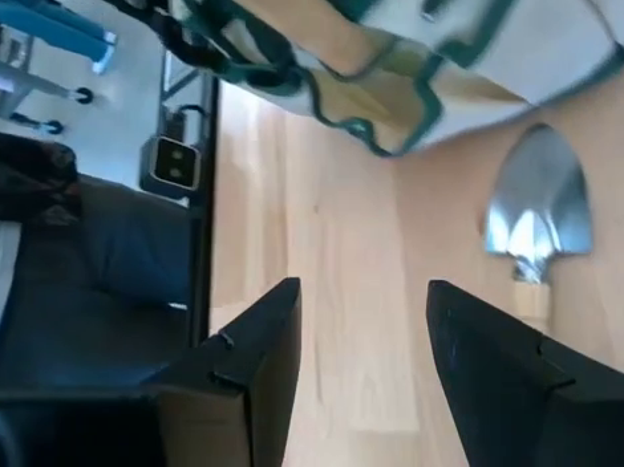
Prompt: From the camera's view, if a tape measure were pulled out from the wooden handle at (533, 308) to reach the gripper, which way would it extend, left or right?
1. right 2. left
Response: 2. left

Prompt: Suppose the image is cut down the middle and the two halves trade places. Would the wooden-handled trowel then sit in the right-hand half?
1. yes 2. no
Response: 2. no

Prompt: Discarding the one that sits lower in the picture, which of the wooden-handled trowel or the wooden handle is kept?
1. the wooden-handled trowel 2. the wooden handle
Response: 1. the wooden-handled trowel

